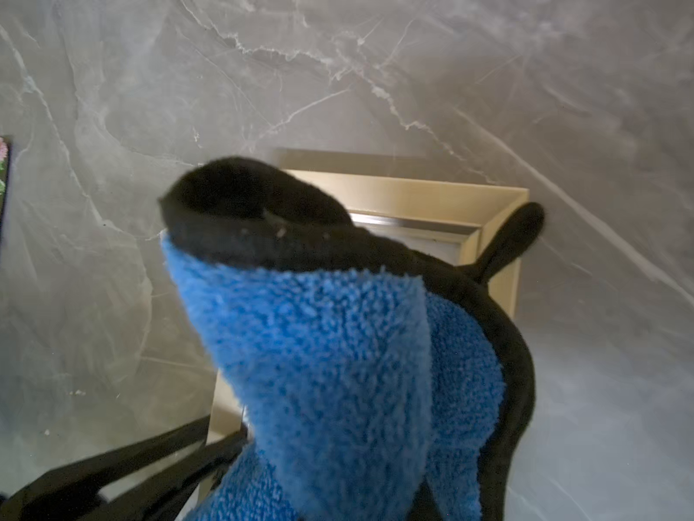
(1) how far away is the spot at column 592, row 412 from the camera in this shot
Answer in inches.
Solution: Approximately 5.2 inches.
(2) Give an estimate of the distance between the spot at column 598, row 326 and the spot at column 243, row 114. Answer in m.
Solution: I'd say 0.233 meters.
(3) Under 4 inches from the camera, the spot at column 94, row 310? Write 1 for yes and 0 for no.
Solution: 0
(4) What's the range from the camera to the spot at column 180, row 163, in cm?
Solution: The depth is 21.2 centimeters.
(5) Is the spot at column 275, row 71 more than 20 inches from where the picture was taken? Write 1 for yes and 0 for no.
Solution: 0
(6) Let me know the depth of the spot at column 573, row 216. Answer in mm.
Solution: I'd say 140 millimeters.
